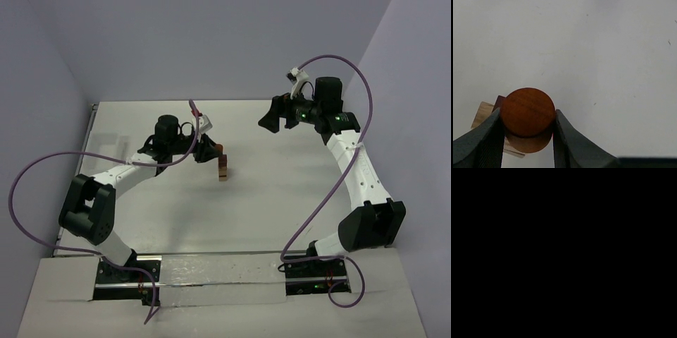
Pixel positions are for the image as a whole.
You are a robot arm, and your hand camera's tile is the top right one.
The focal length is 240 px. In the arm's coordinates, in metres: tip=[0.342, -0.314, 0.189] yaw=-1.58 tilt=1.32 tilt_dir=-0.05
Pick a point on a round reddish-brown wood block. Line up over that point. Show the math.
Round reddish-brown wood block: at (528, 112)
Where the gripper would land: (528, 114)
Error right in the picture ~ -0.002 m
Error up in the picture ~ -0.006 m
Picture right, in the arm's axes = (cos(yaw), sin(yaw)) = (cos(-1.58), sin(-1.58)) = (-0.009, -1.000)
Picture up, in the arm's axes = (-sin(yaw), cos(yaw)) = (1.000, -0.009)
Move = error right * picture right + error up * picture up = -0.002 * (-0.009, -1.000) + (-0.006) * (1.000, -0.009) = (-0.006, 0.002) m
Target = tip + move = (0.342, -0.314) + (-0.006, 0.002) = (0.336, -0.312) m
Distance to move = sqrt((-0.006)**2 + 0.002**2) = 0.006 m
Lined up to begin with (within 0.02 m)? 0.006 < 0.02, so yes
